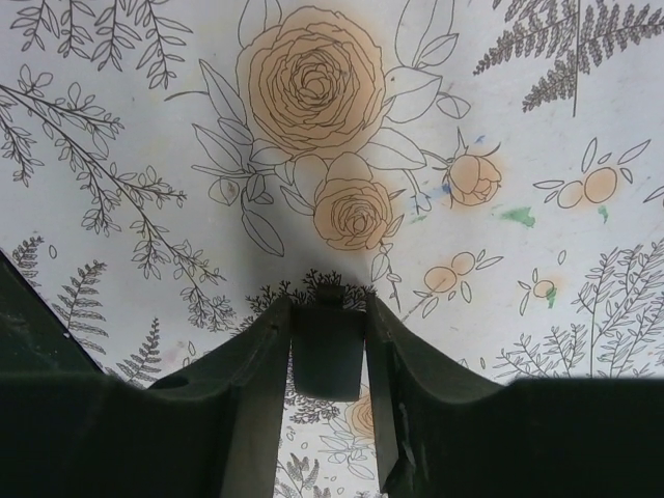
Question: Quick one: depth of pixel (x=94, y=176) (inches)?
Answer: 5 inches

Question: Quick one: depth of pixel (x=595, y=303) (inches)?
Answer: 6 inches

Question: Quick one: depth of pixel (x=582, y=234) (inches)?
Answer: 6 inches

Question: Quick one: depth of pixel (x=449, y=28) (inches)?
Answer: 4 inches

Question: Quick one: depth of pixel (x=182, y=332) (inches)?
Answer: 6 inches

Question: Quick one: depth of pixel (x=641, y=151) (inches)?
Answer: 5 inches

